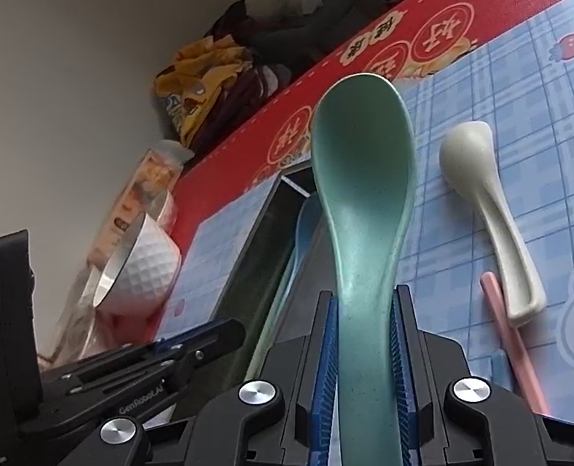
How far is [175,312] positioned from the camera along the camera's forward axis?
504 millimetres

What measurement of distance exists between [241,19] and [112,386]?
1.10 meters

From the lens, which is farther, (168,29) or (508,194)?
(168,29)

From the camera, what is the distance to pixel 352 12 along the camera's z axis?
1060mm

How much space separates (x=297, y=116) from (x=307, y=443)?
1.586ft

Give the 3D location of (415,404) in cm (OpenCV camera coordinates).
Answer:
(2.2, 3.1, 7.5)

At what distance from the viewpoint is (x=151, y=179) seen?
0.88 meters

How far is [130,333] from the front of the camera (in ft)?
2.00

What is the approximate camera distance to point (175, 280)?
0.56 m

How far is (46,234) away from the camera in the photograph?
2.814ft

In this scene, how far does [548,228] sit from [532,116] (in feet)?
0.25

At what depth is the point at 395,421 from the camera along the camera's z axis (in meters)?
0.10

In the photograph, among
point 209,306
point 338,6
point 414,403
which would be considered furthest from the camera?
point 338,6

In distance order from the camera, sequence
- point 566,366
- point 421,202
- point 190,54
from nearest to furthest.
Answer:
point 566,366 < point 421,202 < point 190,54

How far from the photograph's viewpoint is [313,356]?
0.09 metres

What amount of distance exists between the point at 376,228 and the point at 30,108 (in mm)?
1028

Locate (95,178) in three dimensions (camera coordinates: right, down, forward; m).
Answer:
(-0.442, -0.115, 0.960)

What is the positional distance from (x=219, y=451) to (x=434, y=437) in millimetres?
35

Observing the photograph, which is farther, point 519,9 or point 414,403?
point 519,9

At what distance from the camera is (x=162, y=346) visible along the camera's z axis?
256 millimetres

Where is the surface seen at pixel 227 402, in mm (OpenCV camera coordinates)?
(-12, 31, 79)

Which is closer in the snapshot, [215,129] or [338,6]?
[215,129]

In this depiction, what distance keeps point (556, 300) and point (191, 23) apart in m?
1.34
